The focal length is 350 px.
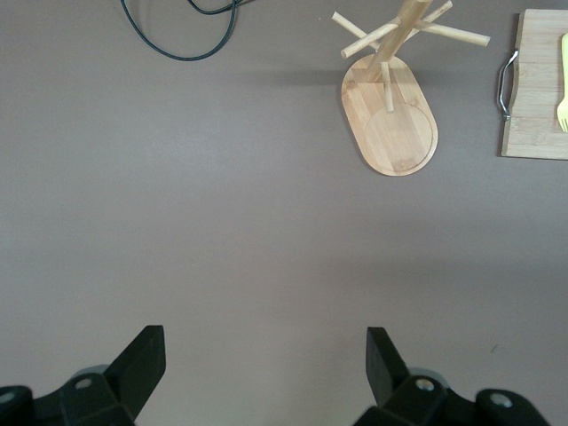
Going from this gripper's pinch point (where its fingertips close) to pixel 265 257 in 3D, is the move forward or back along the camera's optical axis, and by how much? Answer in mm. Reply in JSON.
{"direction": "forward", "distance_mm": 492}

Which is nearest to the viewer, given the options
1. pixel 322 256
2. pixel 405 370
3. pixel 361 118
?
pixel 405 370

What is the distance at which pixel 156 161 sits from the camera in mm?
649

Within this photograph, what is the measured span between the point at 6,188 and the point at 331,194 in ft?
2.088

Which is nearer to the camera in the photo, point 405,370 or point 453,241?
point 405,370

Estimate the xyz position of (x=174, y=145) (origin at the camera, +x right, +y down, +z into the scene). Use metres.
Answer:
(-0.211, -0.135, 0.644)

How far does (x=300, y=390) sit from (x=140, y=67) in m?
0.690

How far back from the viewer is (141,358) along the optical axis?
12.8 cm

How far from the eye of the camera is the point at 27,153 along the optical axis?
663 millimetres

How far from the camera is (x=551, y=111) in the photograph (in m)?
0.577

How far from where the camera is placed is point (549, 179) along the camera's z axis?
1.992 ft

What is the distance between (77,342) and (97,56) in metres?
0.566

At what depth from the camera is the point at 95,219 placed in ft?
2.196

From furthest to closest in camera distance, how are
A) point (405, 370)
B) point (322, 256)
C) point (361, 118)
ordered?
point (322, 256)
point (361, 118)
point (405, 370)

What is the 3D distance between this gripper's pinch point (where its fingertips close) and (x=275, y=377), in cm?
57.9

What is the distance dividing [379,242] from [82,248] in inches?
22.75

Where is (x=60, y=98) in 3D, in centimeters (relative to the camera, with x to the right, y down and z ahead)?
(-42.9, -22.4, 64.7)

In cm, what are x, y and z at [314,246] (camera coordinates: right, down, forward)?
(5.2, 5.5, 64.8)

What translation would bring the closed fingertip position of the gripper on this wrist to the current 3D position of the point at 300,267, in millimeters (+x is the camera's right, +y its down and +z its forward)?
(36, 34, 490)

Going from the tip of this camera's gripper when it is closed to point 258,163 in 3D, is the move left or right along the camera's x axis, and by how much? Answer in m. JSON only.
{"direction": "left", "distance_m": 0.042}

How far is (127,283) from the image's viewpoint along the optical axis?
68.0 centimetres

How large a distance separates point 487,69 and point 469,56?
3.9 cm

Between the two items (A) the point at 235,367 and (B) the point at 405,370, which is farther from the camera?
(A) the point at 235,367

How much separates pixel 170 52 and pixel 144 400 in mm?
639

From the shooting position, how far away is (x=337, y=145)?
2.050 feet

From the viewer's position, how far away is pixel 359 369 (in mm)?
670
